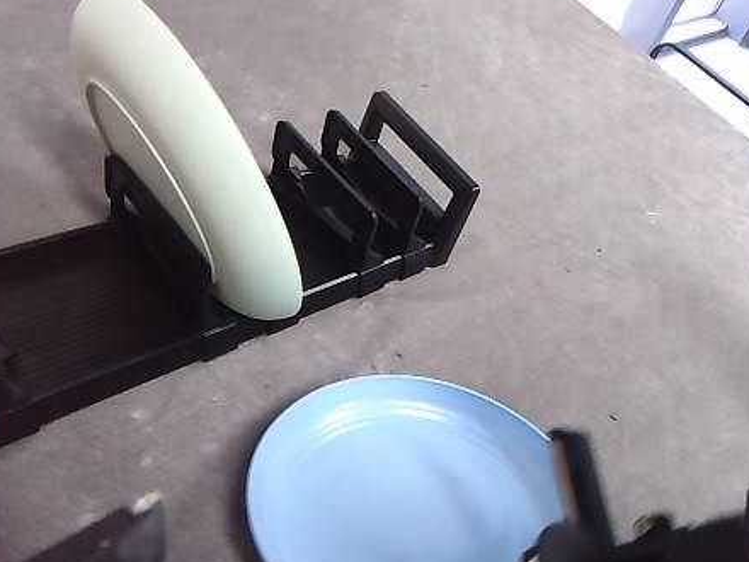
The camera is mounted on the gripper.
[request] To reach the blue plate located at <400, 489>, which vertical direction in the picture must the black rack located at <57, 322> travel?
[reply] down
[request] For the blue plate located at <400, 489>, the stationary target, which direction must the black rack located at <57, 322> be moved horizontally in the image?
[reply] right
